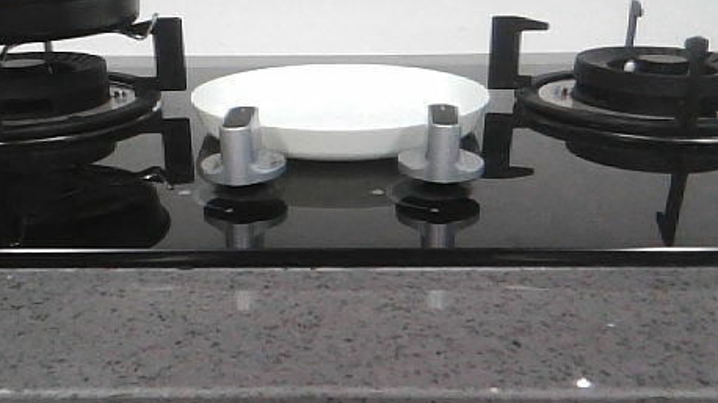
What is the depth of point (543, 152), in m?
0.817
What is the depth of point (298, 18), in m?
0.773
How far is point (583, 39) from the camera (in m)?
0.778
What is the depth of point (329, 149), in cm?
40.5
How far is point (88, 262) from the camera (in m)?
0.316
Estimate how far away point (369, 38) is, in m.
0.779
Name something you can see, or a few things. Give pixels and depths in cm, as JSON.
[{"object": "white round plate", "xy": [337, 112], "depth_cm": 27.1}, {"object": "black frying pan", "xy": [93, 7], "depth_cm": 46.1}, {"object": "black glass gas cooktop", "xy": [433, 203], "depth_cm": 35.6}]
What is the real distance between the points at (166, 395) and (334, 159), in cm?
20.4
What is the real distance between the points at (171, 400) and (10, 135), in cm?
28.2
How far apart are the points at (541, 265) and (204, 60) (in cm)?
56.5
